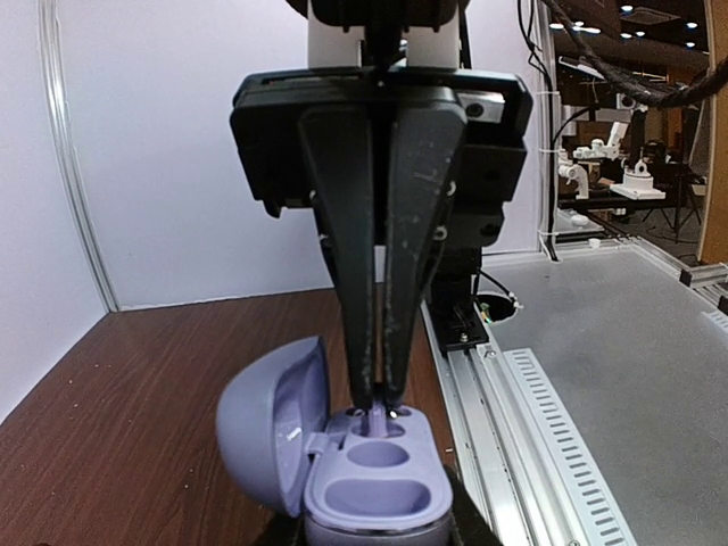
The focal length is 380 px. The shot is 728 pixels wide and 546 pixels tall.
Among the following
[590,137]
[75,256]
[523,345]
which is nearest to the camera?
[523,345]

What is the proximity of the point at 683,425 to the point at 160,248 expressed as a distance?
95.6cm

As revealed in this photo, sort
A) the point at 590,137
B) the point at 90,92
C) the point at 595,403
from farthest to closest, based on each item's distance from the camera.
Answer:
the point at 590,137, the point at 90,92, the point at 595,403

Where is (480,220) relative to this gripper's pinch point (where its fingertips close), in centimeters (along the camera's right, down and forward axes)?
(4.0, -7.8, 4.9)

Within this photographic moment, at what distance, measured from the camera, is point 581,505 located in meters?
0.259

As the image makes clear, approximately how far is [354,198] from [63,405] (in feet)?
2.104

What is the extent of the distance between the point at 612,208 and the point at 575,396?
0.960m

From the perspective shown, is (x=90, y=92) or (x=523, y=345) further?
(x=90, y=92)

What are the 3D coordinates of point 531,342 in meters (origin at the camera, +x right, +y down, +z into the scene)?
(0.216, 0.080, 0.489)

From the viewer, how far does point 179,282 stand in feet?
2.594

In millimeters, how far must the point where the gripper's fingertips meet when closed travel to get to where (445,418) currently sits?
322

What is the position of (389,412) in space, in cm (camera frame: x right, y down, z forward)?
(0.4, 3.1, 8.8)

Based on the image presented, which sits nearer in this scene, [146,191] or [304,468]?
[304,468]

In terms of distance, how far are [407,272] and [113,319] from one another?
0.873 m

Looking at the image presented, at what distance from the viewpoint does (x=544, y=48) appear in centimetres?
57.7

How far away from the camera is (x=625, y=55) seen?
11.792 ft

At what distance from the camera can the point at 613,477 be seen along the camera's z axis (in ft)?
0.902

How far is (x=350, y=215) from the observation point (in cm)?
9.2

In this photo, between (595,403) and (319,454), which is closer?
(319,454)

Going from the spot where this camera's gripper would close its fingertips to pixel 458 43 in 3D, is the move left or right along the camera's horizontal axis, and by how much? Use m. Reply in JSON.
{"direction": "right", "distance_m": 0.027}

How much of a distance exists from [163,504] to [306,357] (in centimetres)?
35.9

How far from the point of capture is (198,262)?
77.3 centimetres

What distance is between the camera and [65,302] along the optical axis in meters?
0.651

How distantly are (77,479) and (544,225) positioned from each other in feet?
2.952

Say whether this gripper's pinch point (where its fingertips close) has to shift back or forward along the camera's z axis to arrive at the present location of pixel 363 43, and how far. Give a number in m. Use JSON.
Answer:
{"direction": "forward", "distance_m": 0.018}

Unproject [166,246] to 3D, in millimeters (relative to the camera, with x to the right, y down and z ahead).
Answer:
(-456, -84, 755)

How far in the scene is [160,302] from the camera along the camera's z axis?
0.812 metres
